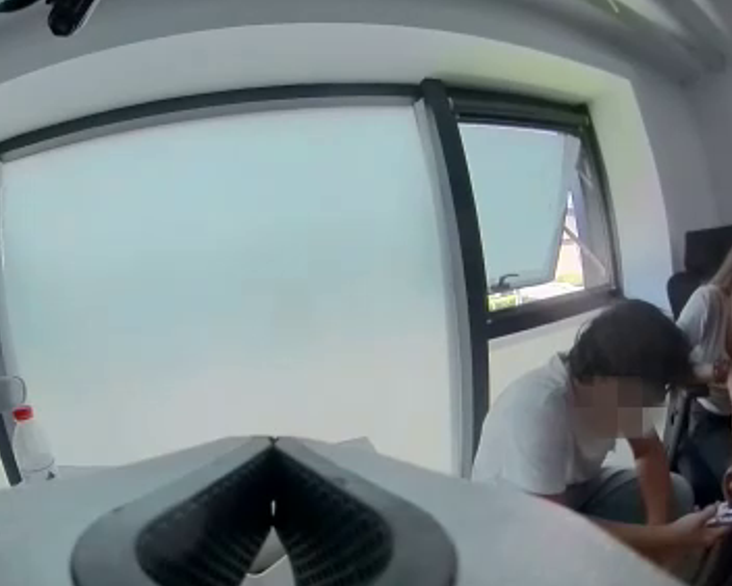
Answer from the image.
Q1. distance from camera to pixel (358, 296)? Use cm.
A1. ~104.4 cm

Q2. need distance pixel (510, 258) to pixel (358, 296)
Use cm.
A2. ~84.5 cm

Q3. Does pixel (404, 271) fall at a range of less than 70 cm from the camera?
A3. No

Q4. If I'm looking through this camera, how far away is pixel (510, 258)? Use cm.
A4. ~148.3 cm

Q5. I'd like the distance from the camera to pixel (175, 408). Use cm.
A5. ~85.2 cm

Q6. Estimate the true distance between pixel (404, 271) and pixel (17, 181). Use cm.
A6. ~143.1 cm

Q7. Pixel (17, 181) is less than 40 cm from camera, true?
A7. No

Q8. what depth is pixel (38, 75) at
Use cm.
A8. ~40.7 cm

